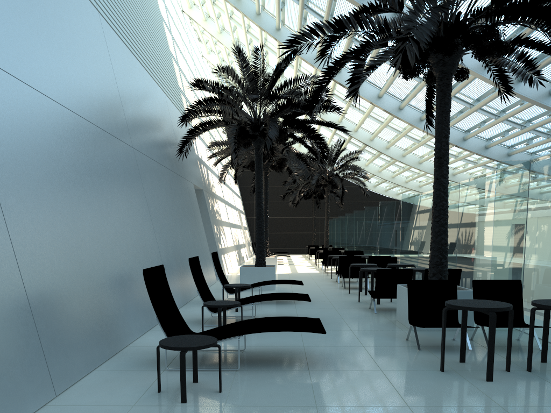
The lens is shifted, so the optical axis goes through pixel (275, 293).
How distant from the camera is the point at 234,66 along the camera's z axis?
97.6 feet

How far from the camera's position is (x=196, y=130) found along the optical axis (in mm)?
12846

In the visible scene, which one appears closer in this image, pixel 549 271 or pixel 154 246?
pixel 549 271

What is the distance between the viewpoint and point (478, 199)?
9.05 meters

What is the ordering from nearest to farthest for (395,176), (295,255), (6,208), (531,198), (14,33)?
1. (6,208)
2. (14,33)
3. (531,198)
4. (395,176)
5. (295,255)

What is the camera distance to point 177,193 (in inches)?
487

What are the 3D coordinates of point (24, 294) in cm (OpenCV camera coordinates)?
(-230, 1, 429)

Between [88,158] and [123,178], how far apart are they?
4.57ft

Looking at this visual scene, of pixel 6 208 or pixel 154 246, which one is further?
pixel 154 246

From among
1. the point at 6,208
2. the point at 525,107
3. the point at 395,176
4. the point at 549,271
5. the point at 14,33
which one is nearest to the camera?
the point at 6,208

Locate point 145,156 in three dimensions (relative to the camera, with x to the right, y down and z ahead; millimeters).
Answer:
(-2728, -2877, 9807)

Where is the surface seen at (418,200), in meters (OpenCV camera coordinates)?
(3.90, -2.55, 12.81)

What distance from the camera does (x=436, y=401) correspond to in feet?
14.1

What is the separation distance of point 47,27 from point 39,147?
85.8 inches

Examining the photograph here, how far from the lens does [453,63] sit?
7.43 meters

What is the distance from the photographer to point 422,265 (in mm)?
12592

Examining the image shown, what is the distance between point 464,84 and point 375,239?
20.5 feet

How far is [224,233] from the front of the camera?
20818 millimetres

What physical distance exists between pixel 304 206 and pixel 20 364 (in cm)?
3487

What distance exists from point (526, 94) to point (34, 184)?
12993mm

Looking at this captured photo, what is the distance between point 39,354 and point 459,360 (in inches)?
180

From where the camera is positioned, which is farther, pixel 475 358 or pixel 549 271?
pixel 549 271

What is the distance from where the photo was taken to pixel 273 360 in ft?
18.9
